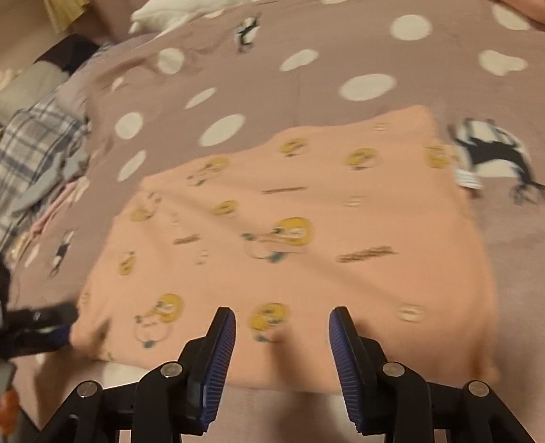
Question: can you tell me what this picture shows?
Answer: a peach piece of clothing with small yellow cartoon prints is spread out on a spotted, animal-print cover, with black gripper fingers at the bottom and a pile of fabric off to the left.

Question: Tell me the distance between the garment at x=295, y=238 and the spot at x=470, y=288.
Answer: 12.2 cm.

Question: Estimate the true distance between the spot at x=61, y=325 and the spot at x=115, y=75.
Answer: 68.6 cm.

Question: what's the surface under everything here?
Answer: a bed with a spotted cover

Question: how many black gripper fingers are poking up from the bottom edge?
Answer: there are two of them.

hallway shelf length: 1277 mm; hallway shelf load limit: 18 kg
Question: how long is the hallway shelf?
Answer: 1277 mm

